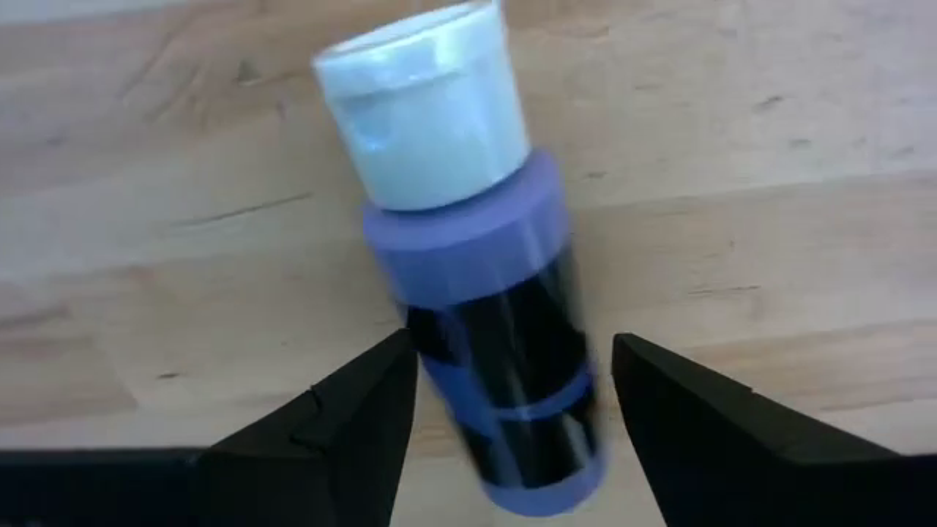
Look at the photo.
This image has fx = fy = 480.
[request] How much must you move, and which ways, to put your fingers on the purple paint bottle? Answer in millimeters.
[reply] left by 7mm, then up by 21mm, then back by 25mm
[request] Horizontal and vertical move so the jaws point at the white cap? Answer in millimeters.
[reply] left by 16mm, then up by 54mm
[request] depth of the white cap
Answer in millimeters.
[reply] around 67mm
